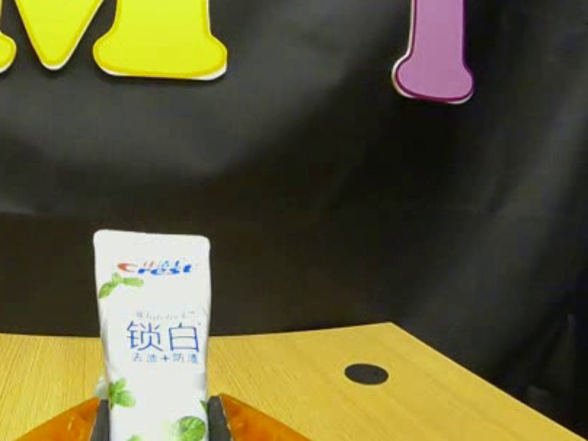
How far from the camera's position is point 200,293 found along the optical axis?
136 mm

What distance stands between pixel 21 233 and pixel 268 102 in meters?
0.33

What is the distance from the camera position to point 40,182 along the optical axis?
43.3 centimetres

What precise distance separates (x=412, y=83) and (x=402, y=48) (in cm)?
5.5

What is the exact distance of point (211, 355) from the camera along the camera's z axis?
50.0 centimetres

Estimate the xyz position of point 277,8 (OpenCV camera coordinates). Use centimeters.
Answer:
(-0.6, -28.8, 50.9)

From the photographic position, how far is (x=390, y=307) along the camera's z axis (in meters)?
0.66

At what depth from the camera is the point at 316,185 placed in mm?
568

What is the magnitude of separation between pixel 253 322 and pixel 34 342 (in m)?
0.27

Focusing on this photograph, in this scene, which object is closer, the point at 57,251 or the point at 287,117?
the point at 57,251

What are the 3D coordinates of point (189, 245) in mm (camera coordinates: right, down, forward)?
(-32, 9, 142)

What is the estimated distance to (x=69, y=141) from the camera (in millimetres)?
441

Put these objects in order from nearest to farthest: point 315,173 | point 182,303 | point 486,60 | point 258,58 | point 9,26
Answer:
point 182,303 → point 9,26 → point 258,58 → point 315,173 → point 486,60

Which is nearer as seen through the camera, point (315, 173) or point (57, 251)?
point (57, 251)

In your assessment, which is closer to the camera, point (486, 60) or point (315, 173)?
point (315, 173)

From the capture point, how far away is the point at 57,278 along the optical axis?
458 mm

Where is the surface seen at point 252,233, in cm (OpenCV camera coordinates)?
(-4.8, 1.7, 54.5)

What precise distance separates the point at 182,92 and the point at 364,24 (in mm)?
261

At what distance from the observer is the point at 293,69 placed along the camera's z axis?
528 millimetres

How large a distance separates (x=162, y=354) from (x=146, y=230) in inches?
15.34

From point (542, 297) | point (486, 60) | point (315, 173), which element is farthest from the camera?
point (542, 297)

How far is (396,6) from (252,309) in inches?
19.23

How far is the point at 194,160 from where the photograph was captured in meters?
0.50
